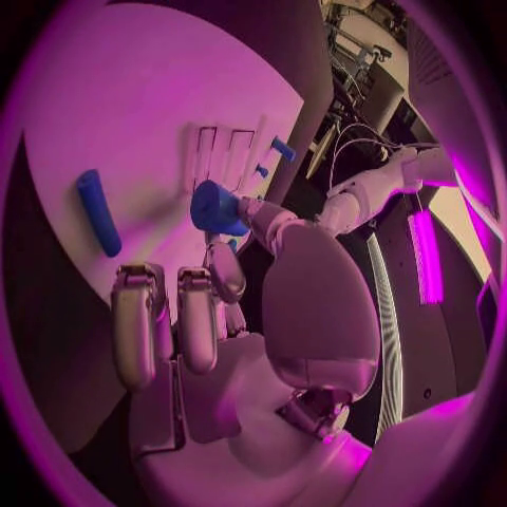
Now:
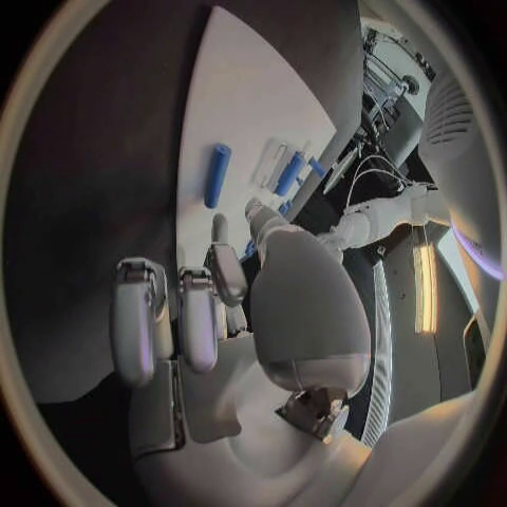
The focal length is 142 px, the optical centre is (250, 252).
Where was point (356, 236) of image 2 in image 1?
[345, 219]
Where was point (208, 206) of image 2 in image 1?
[111, 254]
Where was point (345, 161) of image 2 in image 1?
[325, 140]
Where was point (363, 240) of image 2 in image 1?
[354, 222]
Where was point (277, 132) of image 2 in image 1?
[197, 114]
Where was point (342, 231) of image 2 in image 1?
[328, 218]
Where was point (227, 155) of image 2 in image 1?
[94, 186]
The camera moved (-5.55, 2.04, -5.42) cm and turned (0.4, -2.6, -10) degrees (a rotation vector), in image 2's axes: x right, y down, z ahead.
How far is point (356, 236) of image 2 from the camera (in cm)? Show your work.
Same point in image 1: (345, 219)
Lens distortion: too large to triangulate
Depth ≈ 35.1 cm
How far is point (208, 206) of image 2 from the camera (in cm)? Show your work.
Same point in image 1: (111, 254)
Lens distortion: too large to triangulate
Depth ≈ 13.2 cm
